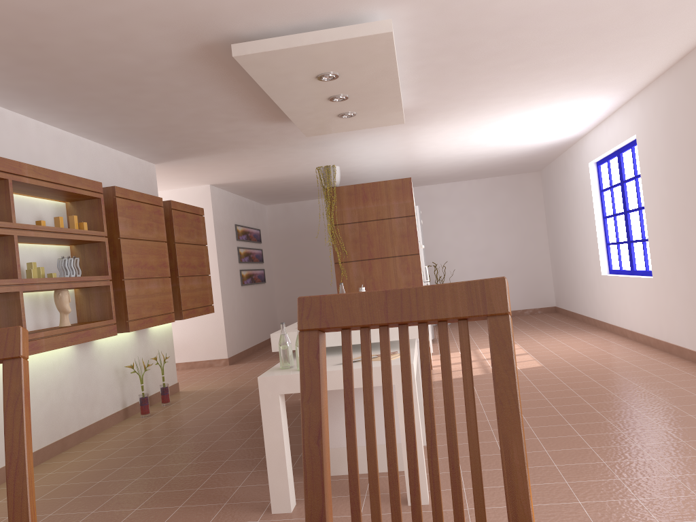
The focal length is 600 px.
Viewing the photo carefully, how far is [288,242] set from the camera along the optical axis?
11214 millimetres

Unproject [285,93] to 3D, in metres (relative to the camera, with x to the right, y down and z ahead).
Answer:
(-0.43, -1.15, 4.14)

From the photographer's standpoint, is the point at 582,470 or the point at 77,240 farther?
the point at 77,240

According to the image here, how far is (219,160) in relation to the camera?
22.1 feet

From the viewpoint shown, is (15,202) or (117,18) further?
(15,202)

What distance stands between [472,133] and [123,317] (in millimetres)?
4200

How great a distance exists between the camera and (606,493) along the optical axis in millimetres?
2652

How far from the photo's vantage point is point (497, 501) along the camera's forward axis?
2692mm

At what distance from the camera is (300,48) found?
3.35 meters

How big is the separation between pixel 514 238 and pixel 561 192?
1.59m

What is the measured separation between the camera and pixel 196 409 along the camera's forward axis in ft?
18.0

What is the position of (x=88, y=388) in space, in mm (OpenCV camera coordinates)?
(-2099, 1031, 4878)

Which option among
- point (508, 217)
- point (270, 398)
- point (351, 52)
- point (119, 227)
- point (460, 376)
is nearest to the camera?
point (270, 398)

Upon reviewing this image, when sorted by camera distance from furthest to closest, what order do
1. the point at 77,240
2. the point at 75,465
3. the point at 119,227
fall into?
the point at 119,227
the point at 77,240
the point at 75,465

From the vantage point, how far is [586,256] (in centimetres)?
828

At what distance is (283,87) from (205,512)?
8.58 feet

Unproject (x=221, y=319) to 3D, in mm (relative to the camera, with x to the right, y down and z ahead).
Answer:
(-1738, 806, 8265)

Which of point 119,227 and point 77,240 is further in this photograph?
point 119,227

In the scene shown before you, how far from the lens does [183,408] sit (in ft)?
18.3

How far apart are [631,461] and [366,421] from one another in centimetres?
262

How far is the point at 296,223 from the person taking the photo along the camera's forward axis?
1120 centimetres

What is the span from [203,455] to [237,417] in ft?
3.35

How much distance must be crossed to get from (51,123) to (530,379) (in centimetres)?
445
